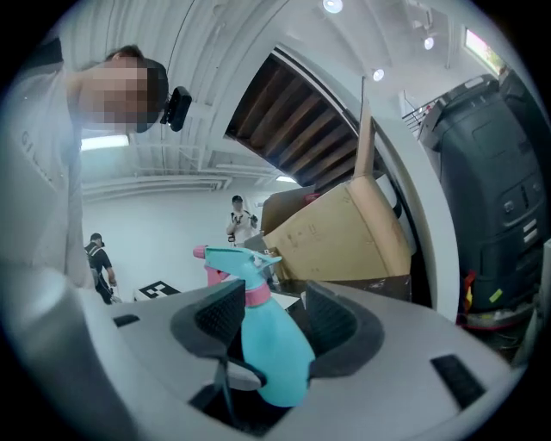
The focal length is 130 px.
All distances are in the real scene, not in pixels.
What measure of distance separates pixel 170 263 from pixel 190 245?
49.0 cm

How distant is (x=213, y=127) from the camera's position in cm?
141.4

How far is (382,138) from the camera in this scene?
0.47 m

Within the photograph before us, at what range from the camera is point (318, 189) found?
238.8 centimetres

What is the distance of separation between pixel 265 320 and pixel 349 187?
326mm

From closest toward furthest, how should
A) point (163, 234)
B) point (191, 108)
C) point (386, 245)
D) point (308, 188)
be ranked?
1. point (386, 245)
2. point (308, 188)
3. point (191, 108)
4. point (163, 234)

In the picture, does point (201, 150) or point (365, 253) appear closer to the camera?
point (365, 253)

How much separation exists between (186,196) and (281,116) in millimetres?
2268

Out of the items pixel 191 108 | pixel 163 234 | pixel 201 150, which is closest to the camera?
pixel 191 108

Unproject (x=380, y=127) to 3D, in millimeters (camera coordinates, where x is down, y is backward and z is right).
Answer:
(-371, -370, 426)

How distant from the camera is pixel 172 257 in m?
1.89

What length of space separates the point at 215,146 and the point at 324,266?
6.957 ft

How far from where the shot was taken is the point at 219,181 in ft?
8.24

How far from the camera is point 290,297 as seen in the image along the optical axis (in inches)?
16.11

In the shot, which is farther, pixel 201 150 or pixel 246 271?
pixel 201 150

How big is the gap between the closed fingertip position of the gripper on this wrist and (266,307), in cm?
4.0

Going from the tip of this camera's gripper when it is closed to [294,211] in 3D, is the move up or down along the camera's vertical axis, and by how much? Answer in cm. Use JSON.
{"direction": "up", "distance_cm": 10.1}

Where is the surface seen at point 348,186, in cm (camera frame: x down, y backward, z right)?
(-8.2, -29.7, 18.6)

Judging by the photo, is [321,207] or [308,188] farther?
[308,188]

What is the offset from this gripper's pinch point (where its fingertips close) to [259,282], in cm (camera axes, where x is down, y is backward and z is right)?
(1.2, -2.0, -0.8)

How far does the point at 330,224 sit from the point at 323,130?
1.73 meters

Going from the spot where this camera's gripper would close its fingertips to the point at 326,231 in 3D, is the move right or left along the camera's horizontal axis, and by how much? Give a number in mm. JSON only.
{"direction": "right", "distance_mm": 164}

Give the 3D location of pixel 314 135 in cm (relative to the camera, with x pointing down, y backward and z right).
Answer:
(-115.0, -156.8, 55.5)

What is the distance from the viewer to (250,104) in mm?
1353

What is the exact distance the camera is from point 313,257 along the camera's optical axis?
441 mm

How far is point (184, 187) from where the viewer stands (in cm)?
223.2

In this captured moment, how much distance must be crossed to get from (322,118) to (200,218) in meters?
2.65
